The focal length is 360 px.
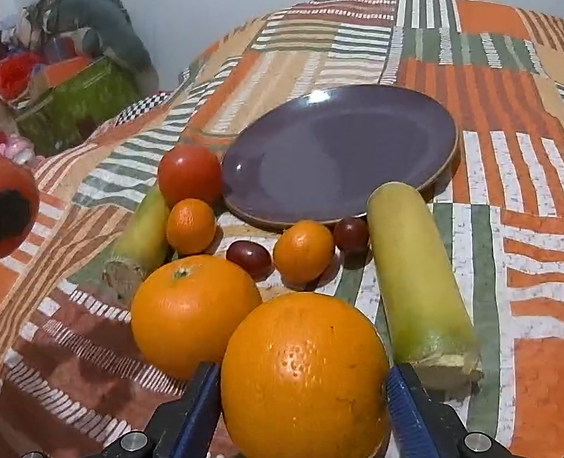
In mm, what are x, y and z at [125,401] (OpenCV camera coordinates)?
(-81, 85, 158)

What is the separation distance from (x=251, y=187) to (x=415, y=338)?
0.192 meters

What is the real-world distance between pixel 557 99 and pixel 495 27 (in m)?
0.213

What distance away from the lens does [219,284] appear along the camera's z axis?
0.496 ft

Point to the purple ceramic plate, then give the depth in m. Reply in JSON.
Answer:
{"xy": [343, 152], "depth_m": 0.286}

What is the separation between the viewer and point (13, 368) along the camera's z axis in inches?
7.28

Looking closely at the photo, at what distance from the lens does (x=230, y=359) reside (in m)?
0.108

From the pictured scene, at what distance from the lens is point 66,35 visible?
1244 mm

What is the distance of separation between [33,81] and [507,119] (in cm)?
163.3

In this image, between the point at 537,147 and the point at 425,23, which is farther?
the point at 425,23

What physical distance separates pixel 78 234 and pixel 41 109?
1356 millimetres

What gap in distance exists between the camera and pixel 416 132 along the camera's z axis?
270 mm

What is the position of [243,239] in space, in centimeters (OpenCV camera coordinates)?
(-2.5, 0.7, 23.8)

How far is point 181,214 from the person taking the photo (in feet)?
0.765

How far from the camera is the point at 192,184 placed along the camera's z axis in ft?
0.821

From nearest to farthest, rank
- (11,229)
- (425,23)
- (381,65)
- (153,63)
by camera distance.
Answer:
(11,229), (381,65), (425,23), (153,63)

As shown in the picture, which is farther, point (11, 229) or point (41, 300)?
point (41, 300)

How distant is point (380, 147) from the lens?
27.6 cm
